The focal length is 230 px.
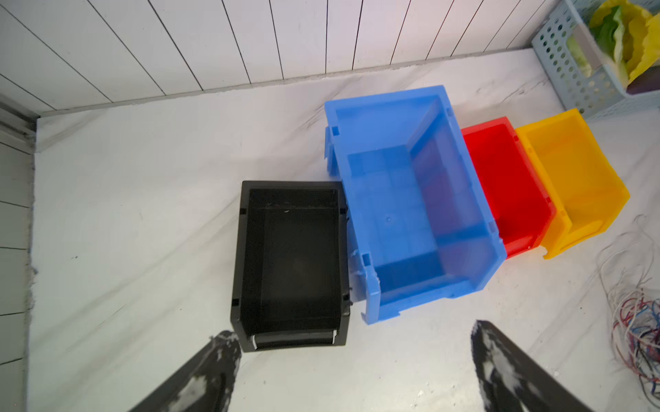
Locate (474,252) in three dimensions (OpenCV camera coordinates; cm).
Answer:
(15.3, 4.9, 26.9)

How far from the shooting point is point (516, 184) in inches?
12.79

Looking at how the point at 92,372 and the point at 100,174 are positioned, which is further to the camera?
the point at 100,174

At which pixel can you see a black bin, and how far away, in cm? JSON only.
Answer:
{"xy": [250, 250], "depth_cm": 26.2}

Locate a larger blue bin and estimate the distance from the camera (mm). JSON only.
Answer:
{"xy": [393, 106], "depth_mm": 282}

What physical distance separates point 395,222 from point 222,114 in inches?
12.07

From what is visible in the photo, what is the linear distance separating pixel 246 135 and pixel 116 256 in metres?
0.227

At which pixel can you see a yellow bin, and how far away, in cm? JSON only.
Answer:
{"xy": [572, 171], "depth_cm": 35.7}

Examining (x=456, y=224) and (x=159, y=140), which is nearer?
(x=456, y=224)

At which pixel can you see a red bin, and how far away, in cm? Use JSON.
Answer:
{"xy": [507, 177], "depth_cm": 33.4}

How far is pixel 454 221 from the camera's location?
291mm

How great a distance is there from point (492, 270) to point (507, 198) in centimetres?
14.2

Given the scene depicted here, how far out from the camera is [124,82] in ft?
1.055

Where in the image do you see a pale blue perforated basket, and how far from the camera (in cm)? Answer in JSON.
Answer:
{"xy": [572, 71], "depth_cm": 40.9}

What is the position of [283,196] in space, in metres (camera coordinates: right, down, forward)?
(-0.071, -0.012, 0.282)

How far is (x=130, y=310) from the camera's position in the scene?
0.941 ft

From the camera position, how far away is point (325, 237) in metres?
0.330

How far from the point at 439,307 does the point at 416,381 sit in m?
0.094

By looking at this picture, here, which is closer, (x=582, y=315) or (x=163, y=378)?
(x=163, y=378)

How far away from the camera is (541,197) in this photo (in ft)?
0.979

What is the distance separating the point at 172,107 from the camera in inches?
13.47

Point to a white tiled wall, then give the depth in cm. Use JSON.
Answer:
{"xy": [215, 42], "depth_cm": 30.8}

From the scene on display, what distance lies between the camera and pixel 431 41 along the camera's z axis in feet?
1.326
